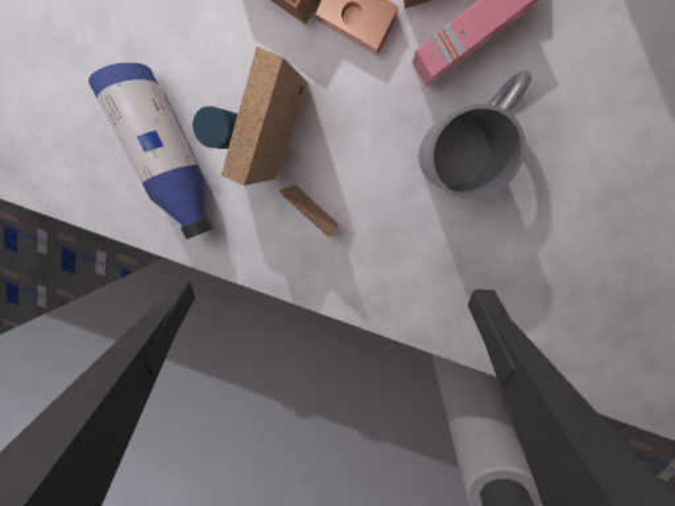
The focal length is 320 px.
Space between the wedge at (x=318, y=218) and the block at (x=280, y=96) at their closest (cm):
2
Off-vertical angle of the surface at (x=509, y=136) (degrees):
0
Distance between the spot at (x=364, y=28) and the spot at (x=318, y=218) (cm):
17
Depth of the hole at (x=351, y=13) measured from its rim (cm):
1
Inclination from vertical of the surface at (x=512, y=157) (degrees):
1
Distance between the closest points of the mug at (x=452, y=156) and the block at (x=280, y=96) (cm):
12
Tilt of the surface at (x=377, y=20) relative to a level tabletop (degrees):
0
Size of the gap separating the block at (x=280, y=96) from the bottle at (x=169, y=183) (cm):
5
